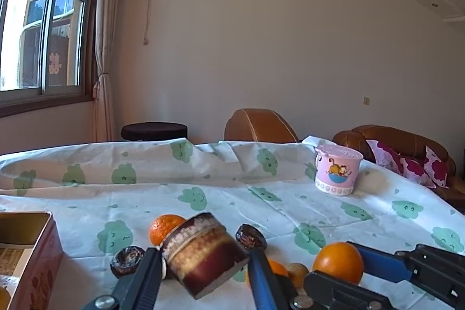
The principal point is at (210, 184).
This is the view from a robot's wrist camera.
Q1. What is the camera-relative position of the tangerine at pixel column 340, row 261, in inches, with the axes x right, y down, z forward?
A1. 3.2, 1.6, 5.1

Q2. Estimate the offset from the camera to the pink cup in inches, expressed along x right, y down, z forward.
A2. 9.8, -2.1, 16.9

